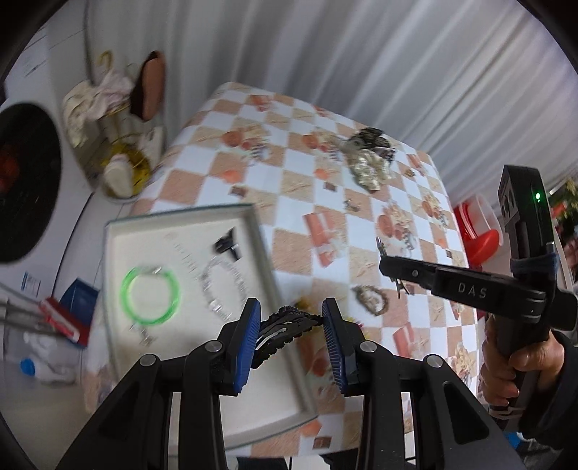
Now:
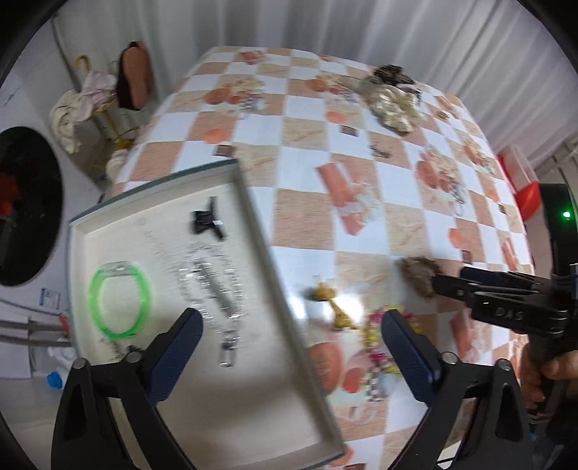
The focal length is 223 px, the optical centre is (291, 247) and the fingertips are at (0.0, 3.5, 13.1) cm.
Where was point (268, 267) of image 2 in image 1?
[269, 283]
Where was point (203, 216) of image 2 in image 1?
[225, 241]
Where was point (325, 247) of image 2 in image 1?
[305, 274]
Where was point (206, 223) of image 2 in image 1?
[227, 247]
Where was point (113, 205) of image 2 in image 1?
[149, 219]
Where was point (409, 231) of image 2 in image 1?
[365, 268]
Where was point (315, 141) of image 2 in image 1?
[304, 193]
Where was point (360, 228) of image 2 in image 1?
[330, 262]
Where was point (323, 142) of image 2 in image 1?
[310, 195]
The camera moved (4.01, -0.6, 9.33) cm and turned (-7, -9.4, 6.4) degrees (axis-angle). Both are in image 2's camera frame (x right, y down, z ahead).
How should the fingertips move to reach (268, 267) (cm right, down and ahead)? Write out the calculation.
Same point in image 1: (269, 283)
Lens distortion: small
With the camera's turn undone = (269, 283) rotated by (7, 9.4, -6.4) degrees = (308, 256)
Parallax in x = 308 - 268 = 40 px
Pixels from centre = 308 - 291 = 17 px
Depth = (focal length * move right - pixels from centre * move ahead) / parallax = (223 * 4.01 - 17 * 9.33) / 40 = (894.23 - 158.61) / 40 = 735.62 / 40 = 18.4 cm
Right of the camera = (x - centre x) * depth / focal length = (268 - 291) * 18.4 / 223 = -1.9 cm
Down from the camera = (y - centre y) * depth / focal length = (267 - 247) * 18.4 / 223 = 1.7 cm
From the fingertips = (right, down, depth) - fingertips = (-1.9, 1.7, 18.4) - (0.0, 3.5, 13.1) = (-1.9, -1.8, 5.3) cm
Between the fingers? no
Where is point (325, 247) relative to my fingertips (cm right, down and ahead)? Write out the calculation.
Same point in image 1: (305, 274)
Lens distortion: small
With the camera's turn undone = (305, 274) rotated by (7, 9.4, -6.4) degrees = (344, 243)
Parallax in x = 344 - 325 = 19 px
Pixels from centre = 344 - 291 = 53 px
Depth = (focal length * move right - pixels from centre * move ahead) / parallax = (223 * 4.01 - 53 * 9.33) / 19 = (894.23 - 494.49) / 19 = 399.74 / 19 = 21.0 cm
Right of the camera = (x - centre x) * depth / focal length = (325 - 291) * 21.0 / 223 = 3.2 cm
Down from the camera = (y - centre y) * depth / focal length = (247 - 247) * 21.0 / 223 = 0.0 cm
From the fingertips = (right, down, depth) - fingertips = (3.2, 0.0, 21.0) - (0.0, 3.5, 13.1) = (3.2, -3.5, 7.9) cm
Between the fingers? no
